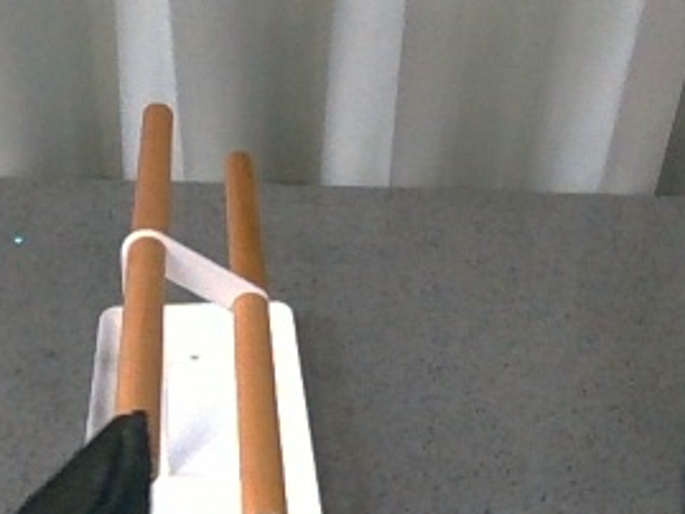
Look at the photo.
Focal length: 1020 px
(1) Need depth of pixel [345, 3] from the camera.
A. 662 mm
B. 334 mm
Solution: A.
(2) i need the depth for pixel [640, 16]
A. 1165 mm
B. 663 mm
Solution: B.
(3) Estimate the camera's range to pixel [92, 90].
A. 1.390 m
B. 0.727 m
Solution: B.
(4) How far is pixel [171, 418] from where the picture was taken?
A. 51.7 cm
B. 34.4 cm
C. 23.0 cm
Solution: A.
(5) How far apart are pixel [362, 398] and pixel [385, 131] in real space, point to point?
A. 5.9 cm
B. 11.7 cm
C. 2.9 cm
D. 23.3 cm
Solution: D.
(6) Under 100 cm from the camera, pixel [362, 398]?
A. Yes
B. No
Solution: A.
